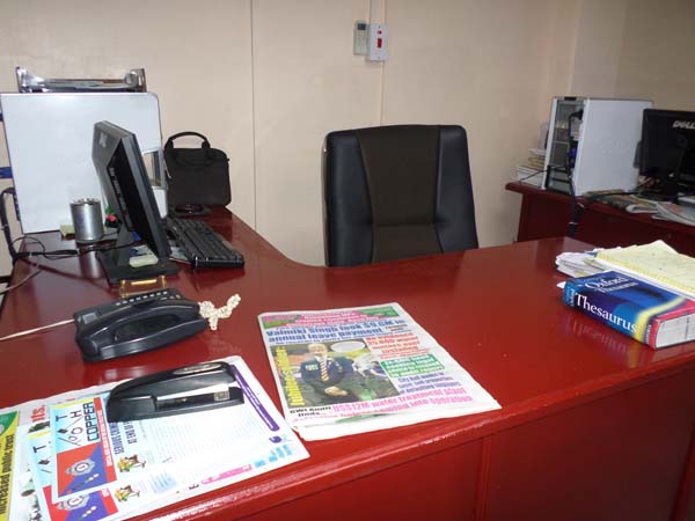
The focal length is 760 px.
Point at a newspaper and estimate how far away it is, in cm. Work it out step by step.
Location: (363, 371)
Edge pixels: (268, 354), (497, 403)
Span in the image = √((497 - 268)² + (403 - 354)²) = 234 px
Actual span ≈ 35.1 cm
Depth = focal length × actual span / span in the image = 760 × 35.1 / 234 = 114.0 cm
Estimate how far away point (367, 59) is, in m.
2.69
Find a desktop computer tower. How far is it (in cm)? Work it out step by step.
Location: (593, 144)
Edge pixels: (548, 189), (645, 100)
Span in the image = √((645 - 548)² + (189 - 100)²) = 132 px
Actual span ≈ 45.4 cm
Depth = focal length × actual span / span in the image = 760 × 45.4 / 132 = 261.4 cm
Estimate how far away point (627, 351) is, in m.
1.23
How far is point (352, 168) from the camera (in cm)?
186.5
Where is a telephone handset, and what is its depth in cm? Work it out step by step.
Location: (137, 324)
Edge pixels: (75, 337), (199, 310)
Span in the image = √((199 - 75)² + (337 - 310)²) = 127 px
Actual span ≈ 20.2 cm
Depth = focal length × actual span / span in the image = 760 × 20.2 / 127 = 120.9 cm
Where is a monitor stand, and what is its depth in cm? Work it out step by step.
Location: (122, 262)
Edge pixels: (97, 252), (176, 272)
Span in the image = √((176 - 97)² + (272 - 252)²) = 81 px
Actual span ≈ 16.5 cm
Depth = focal length × actual span / span in the image = 760 × 16.5 / 81 = 154.8 cm
